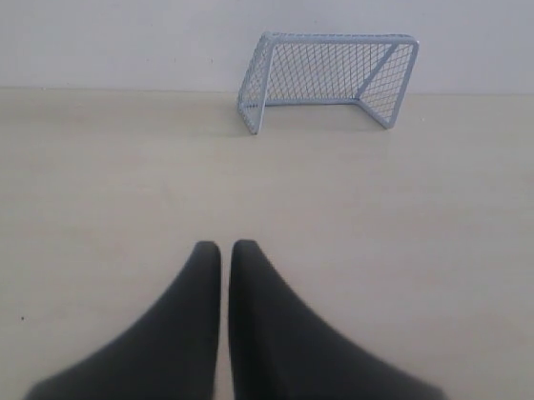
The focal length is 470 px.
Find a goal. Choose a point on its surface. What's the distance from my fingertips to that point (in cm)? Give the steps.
Where the fingertips would meet: at (233, 297), depth ≈ 12.0 cm
Goal: at (329, 78), depth ≈ 67.8 cm
Forward = object depth - fingertip depth = 67.8 - 12.0 = 55.8 cm
Right of the fingertips ≈ 14.6 cm
Down from the fingertips ≈ -16.7 cm
Straight-line distance = √(forward² + right² + down²) = √(55.8² + 14.6² + (-16.7)²) = 60.0 cm
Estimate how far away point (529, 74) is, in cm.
77.1
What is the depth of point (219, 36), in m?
0.646
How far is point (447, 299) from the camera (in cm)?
37.8
